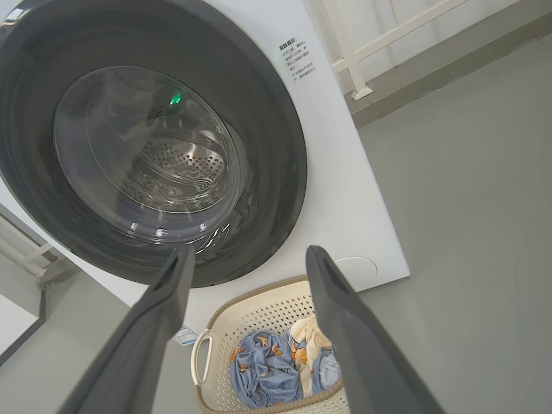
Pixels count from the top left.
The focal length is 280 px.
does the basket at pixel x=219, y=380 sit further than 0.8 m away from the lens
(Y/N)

N.

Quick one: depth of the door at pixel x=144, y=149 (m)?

0.438

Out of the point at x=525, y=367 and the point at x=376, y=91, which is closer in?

point at x=525, y=367

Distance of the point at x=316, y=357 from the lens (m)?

0.480

